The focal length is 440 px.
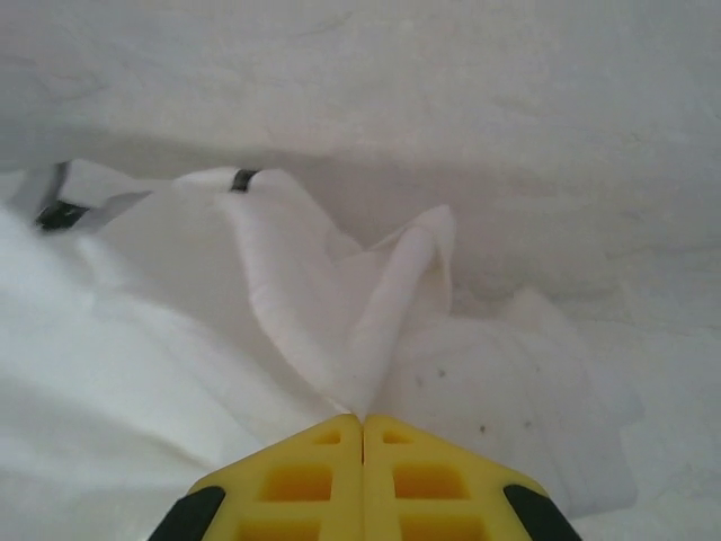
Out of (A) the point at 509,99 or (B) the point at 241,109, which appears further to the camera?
(B) the point at 241,109

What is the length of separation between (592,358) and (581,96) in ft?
0.643

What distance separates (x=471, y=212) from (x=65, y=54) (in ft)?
1.428

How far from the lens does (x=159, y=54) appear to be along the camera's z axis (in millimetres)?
421

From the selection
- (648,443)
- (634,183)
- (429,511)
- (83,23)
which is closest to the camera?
(429,511)

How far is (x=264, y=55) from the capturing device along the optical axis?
397 mm

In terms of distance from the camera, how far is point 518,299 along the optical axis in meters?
0.295

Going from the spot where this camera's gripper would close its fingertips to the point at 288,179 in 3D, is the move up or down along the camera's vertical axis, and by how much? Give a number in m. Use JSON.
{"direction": "up", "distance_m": 0.100}

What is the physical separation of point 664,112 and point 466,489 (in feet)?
1.167

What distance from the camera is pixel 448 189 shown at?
0.328 meters

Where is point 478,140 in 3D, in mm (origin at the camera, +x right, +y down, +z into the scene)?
(93, -100, 335)

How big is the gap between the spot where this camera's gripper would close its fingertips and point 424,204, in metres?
0.255

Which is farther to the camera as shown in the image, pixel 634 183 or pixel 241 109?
pixel 241 109

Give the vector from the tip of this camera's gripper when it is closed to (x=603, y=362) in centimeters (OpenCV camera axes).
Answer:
(15.4, 2.1, 18.2)

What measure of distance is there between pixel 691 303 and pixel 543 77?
0.194m

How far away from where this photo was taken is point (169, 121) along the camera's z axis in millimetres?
395

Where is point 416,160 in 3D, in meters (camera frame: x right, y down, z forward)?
(0.047, -0.085, 0.339)

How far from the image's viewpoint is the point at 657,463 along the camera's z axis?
255 millimetres

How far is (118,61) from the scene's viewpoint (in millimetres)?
429

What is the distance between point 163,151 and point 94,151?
0.073 m

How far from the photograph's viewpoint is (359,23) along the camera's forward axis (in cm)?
38.8

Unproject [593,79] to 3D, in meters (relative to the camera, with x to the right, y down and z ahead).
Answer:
(0.181, -0.146, 0.333)

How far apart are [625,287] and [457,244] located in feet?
0.365

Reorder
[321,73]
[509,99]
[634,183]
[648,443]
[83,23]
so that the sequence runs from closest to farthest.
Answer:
[648,443], [634,183], [509,99], [321,73], [83,23]

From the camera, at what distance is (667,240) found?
11.41 inches

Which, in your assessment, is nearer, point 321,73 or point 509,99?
point 509,99

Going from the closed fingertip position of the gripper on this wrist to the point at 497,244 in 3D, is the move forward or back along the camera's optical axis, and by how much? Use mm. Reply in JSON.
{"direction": "forward", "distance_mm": 217}
